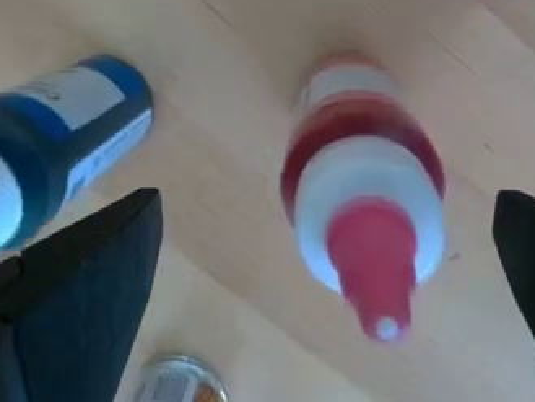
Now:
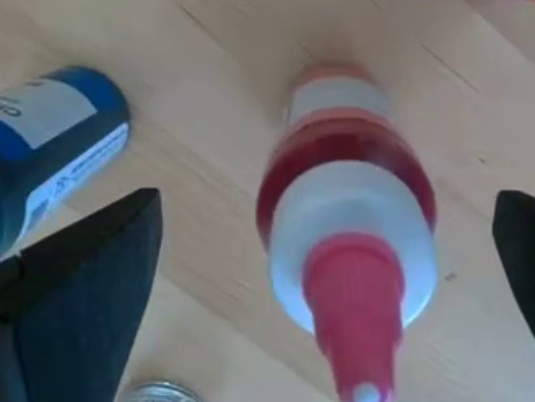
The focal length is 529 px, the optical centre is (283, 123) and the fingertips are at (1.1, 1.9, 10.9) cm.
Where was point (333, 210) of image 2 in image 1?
[354, 178]
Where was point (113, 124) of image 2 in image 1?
[138, 110]
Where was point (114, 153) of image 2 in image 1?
[139, 138]
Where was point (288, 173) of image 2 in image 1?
[310, 149]
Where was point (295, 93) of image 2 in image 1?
[311, 80]
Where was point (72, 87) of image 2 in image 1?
[102, 74]
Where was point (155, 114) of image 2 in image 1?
[177, 102]
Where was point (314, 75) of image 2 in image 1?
[329, 64]
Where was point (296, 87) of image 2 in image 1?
[312, 74]
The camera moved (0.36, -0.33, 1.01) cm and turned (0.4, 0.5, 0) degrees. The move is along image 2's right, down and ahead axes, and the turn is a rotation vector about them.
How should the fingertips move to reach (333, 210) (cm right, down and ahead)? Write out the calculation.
In image 1: (354, 178)
Lens distortion: small
Corrected for the turn = (354, 178) rotated by (-0.4, -0.5, 0) degrees = (349, 182)
Shift in y = 182 − 210 = -28 px
Pixels from centre = 182 − 123 = 59 px
Depth = (focal length × move down − pixels from centre × move ahead) / shift = (529 × (-0.33) − 59 × 1.01) / (-28) = (-174.57 − 59.59) / (-28) = -234.16 / (-28) = 8.4 cm
Right of the camera = (x − centre x) × depth / focal length = (333 − 283) × 8.4 / 529 = 0.8 cm
Down from the camera = (y − centre y) × depth / focal length = (210 − 123) × 8.4 / 529 = 1.4 cm
From the fingertips = (right, down, depth) − fingertips = (0.8, 1.4, 8.4) − (1.1, 1.9, 10.9) = (-0.3, -0.5, -2.5) cm
Between the fingers? maybe
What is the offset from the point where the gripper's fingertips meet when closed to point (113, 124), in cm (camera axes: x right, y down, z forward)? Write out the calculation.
In image 1: (138, 110)
Lens distortion: small
Corrected for the turn = (138, 110) rotated by (-0.4, -0.5, 0) degrees = (133, 114)
Shift in x = 133 − 113 = 20 px
Pixels from centre = 133 − 283 = -150 px
Depth = (focal length × move right − pixels from centre × move ahead) / shift = (529 × 0.36 − (-150) × 1.01) / 20 = (190.44 − (-151.5)) / 20 = 341.94 / 20 = 17.1 cm
Right of the camera = (x − centre x) × depth / focal length = (113 − 283) × 17.1 / 529 = -5.5 cm
Down from the camera = (y − centre y) × depth / focal length = (124 − 123) × 17.1 / 529 = 0.0 cm
From the fingertips = (right, down, depth) − fingertips = (-5.5, 0.0, 17.1) − (1.1, 1.9, 10.9) = (-6.6, -1.9, 6.2) cm
Between the fingers? no
